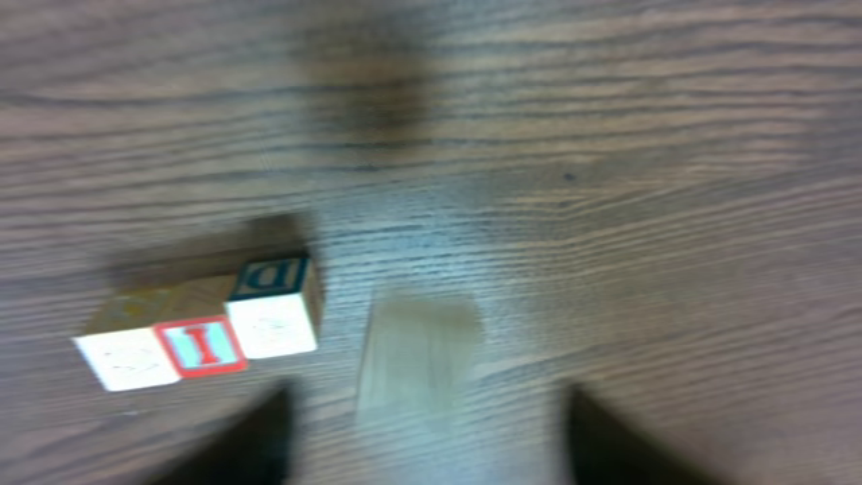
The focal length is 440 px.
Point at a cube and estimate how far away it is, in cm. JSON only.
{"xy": [276, 297], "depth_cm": 16.8}
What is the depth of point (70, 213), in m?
0.174
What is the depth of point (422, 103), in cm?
16.7
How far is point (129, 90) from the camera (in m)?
0.154
